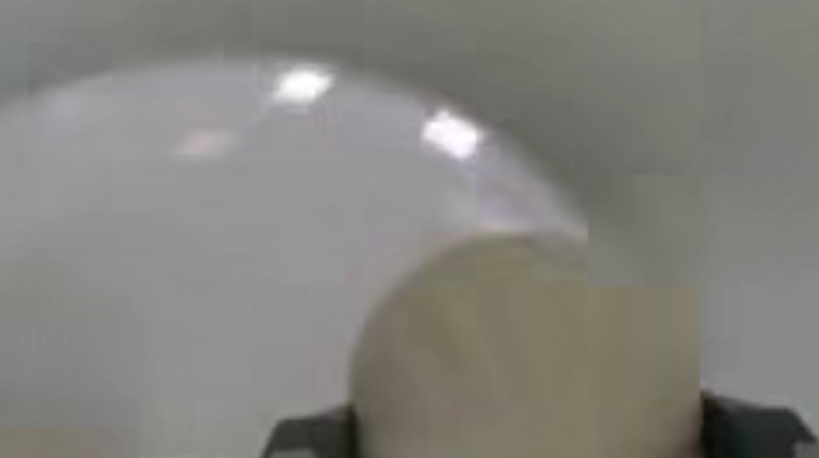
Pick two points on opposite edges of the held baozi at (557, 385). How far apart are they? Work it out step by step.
Actual size ≈ 6.8 cm
Opposite edges: (351, 390), (698, 383)
Size in pixels = √((698 − 351)² + (390 − 383)²) = 347 px
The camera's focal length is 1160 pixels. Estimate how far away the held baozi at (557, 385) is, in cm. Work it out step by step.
Distance = focal length × actual size ÷ size in pixels = 1160 × 6.8 ÷ 347 = 22.7 cm
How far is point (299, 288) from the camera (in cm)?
39.9
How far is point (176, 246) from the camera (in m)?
0.386
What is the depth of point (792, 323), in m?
0.460
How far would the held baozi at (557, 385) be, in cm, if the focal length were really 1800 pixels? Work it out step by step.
Distance = focal length × actual size ÷ size in pixels = 1800 × 6.8 ÷ 347 = 35.3 cm
